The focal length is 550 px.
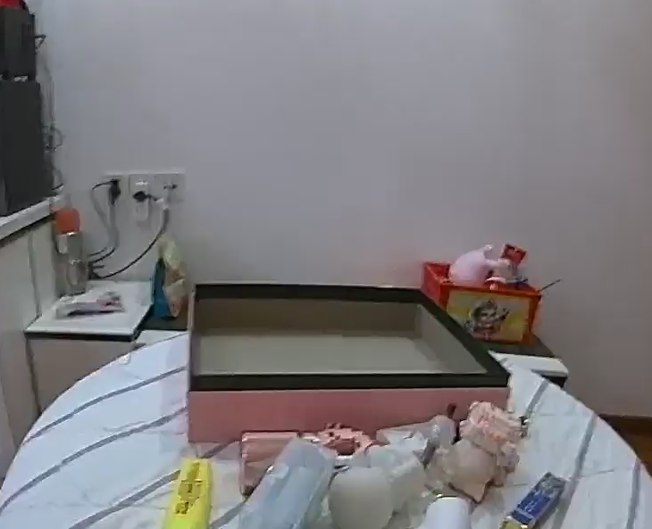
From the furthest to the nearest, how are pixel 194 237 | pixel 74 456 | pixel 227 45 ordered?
pixel 194 237 → pixel 227 45 → pixel 74 456

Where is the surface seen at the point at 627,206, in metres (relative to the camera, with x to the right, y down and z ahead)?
(1.059, -0.257, 1.718)

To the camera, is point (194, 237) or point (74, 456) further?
point (194, 237)

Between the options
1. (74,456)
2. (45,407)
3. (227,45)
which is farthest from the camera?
(227,45)

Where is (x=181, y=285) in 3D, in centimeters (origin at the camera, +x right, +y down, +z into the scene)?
(-41.2, 5.7, 154.5)

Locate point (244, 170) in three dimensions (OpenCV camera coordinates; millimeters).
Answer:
(-231, -281, 1609)

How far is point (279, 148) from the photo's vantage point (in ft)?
5.258

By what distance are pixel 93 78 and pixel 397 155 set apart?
0.924 m

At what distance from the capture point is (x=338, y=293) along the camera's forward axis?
0.661 m

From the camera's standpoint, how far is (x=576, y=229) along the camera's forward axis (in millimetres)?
1731

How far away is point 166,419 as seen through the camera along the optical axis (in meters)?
0.440

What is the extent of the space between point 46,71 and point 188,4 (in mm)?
474

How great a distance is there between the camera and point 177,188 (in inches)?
63.12

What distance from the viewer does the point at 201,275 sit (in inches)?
65.76

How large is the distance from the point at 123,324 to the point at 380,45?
1088 millimetres

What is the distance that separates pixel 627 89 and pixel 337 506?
1.841m

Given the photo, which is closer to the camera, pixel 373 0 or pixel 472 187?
pixel 373 0

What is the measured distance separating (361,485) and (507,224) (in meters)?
1.517

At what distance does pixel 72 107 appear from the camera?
1.509 meters

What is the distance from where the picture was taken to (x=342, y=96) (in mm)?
1580

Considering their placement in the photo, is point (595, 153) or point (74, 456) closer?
point (74, 456)

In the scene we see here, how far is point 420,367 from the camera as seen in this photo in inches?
23.37

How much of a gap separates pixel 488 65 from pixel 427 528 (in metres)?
1.579
